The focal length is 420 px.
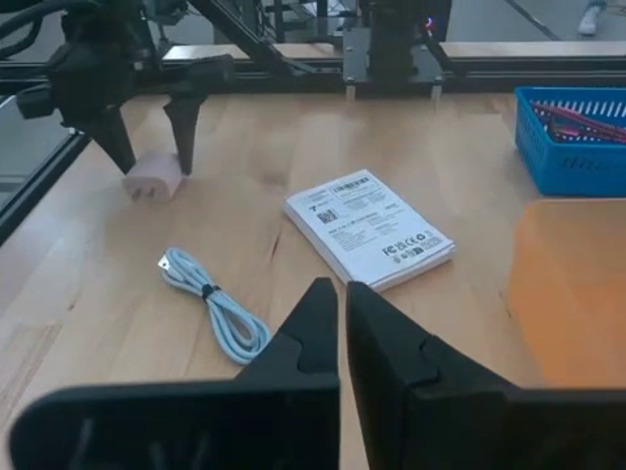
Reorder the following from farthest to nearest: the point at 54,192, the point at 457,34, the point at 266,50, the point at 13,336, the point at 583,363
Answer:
the point at 457,34, the point at 266,50, the point at 54,192, the point at 13,336, the point at 583,363

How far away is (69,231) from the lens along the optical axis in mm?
357

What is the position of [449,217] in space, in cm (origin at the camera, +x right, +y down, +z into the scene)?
(11.4, -1.5, 35.8)

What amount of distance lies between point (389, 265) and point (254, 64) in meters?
0.380

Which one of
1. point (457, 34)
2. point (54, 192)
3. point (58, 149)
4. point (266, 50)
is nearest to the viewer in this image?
point (54, 192)

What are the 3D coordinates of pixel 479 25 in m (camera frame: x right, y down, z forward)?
(1.257, -1.583, 3.195)

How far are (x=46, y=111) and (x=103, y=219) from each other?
100 millimetres

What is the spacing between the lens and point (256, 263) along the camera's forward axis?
1.062 feet

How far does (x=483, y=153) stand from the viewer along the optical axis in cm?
43.3

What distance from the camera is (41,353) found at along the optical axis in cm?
26.9

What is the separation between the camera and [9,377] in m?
0.257

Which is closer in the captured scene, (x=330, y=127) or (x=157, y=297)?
(x=157, y=297)

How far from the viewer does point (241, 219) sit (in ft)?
1.191

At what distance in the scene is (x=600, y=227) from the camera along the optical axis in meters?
0.277

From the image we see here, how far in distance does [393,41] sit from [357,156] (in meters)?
0.178

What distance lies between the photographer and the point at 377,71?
0.533m

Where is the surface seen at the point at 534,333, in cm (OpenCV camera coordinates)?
(13.4, 6.0, 25.8)

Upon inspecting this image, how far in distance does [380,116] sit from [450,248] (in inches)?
9.25

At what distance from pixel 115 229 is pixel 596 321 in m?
0.367

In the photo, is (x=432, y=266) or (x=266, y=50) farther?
(x=266, y=50)

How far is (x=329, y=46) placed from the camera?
26.12 inches

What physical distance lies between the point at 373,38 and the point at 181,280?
1.276ft

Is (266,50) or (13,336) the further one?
(266,50)
